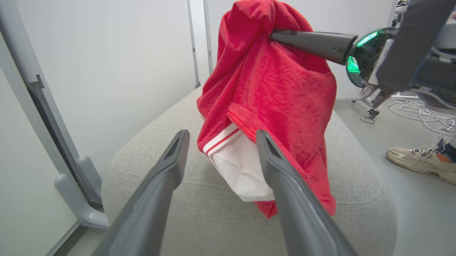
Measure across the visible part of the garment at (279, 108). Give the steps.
Actual size ~ 15.9 cm
Endpoints: (198, 108), (332, 109)
Apparent size = sqrt((332 - 198)**2 + (109 - 108)**2) = 134 px
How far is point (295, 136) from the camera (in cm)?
15.8
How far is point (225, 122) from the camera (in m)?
0.199
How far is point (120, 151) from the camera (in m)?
0.389
